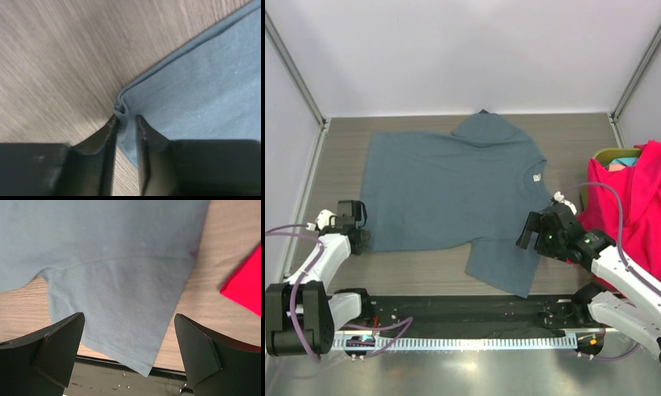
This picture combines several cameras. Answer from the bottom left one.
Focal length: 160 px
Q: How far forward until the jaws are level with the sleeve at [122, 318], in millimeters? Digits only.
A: 44
